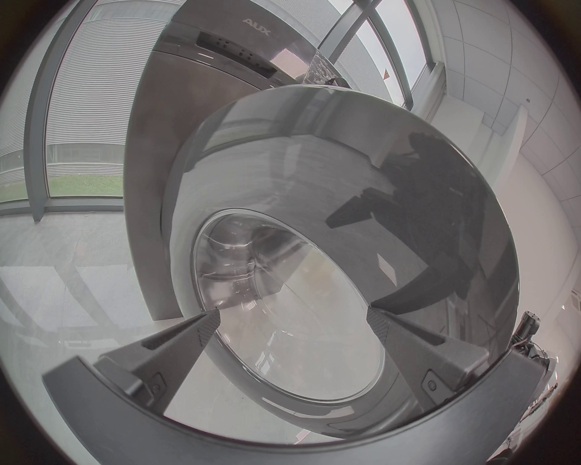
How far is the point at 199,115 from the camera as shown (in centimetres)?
16.4

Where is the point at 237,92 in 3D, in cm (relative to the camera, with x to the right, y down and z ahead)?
(-7.3, -19.4, 16.6)

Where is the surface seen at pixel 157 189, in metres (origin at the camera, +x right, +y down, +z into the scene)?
(-0.208, -0.067, 0.196)

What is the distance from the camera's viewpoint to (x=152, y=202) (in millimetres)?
203

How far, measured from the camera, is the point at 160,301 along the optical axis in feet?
1.161

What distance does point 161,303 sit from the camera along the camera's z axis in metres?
0.361

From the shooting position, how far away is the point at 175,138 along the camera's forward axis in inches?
6.61

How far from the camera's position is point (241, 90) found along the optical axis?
0.167m

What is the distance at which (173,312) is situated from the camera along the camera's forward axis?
422 mm

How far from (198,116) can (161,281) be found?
374 mm

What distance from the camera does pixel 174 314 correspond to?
43.4 cm

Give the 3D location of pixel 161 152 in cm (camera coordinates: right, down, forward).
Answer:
(-18.2, -11.3, 16.8)

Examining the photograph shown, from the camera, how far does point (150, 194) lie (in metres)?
0.193
